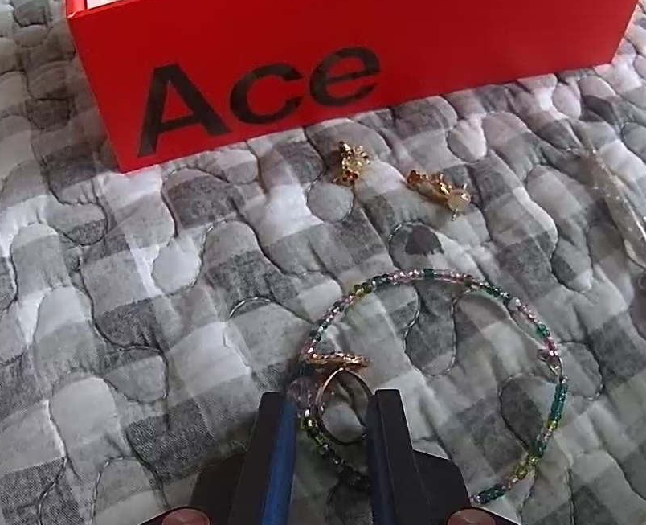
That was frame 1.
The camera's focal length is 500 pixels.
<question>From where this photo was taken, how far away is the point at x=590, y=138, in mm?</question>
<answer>about 178 mm</answer>
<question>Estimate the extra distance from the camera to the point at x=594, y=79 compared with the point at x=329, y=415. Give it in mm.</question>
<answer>about 64 mm</answer>
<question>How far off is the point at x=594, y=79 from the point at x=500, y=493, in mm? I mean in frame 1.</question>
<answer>about 152 mm</answer>
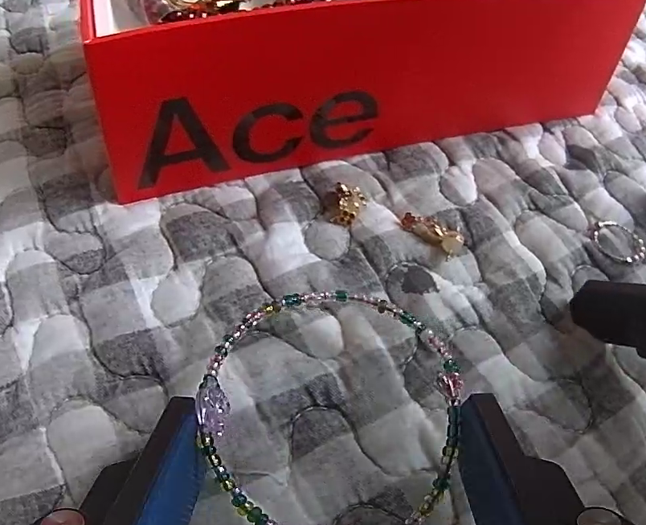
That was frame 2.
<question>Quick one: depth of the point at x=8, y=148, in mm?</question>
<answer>about 176 mm</answer>
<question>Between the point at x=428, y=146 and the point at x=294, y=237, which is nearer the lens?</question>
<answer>the point at x=294, y=237</answer>
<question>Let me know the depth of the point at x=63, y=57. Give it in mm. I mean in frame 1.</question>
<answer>about 194 mm</answer>
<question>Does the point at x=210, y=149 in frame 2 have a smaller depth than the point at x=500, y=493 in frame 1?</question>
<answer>no</answer>
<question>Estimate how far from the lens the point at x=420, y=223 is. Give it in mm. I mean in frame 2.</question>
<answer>about 172 mm</answer>
